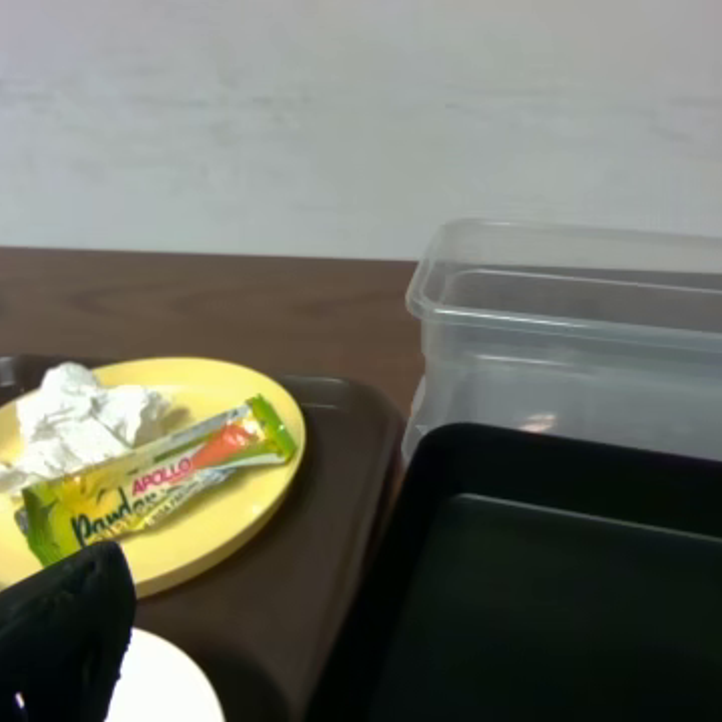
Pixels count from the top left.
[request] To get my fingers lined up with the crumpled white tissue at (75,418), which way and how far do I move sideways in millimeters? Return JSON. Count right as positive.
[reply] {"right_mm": -187}
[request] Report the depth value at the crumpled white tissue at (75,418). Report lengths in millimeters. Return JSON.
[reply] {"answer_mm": 330}
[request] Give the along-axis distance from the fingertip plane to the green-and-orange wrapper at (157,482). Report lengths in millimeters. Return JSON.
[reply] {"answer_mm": 197}
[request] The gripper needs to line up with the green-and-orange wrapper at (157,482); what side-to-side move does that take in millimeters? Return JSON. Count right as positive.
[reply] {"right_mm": -143}
